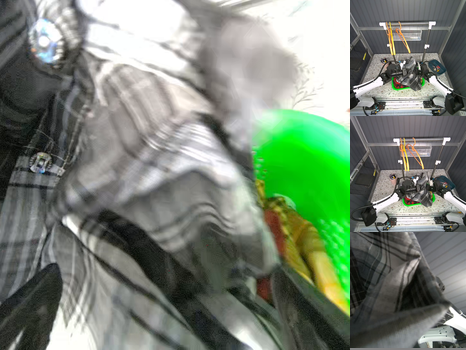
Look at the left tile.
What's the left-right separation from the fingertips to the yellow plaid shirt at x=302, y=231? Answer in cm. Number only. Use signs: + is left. -11.1
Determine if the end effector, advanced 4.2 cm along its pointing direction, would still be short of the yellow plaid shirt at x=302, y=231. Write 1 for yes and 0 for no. 1
